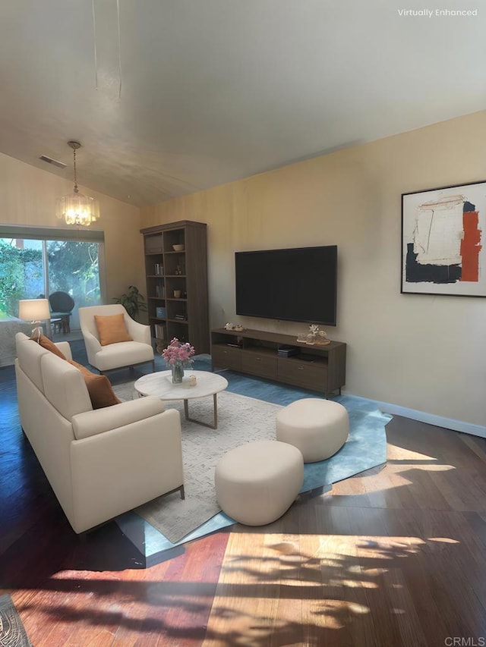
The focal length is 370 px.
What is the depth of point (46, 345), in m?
2.882
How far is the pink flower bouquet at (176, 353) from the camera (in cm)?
343.8
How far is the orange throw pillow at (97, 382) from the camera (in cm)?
224.4
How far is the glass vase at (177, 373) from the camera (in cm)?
348.4
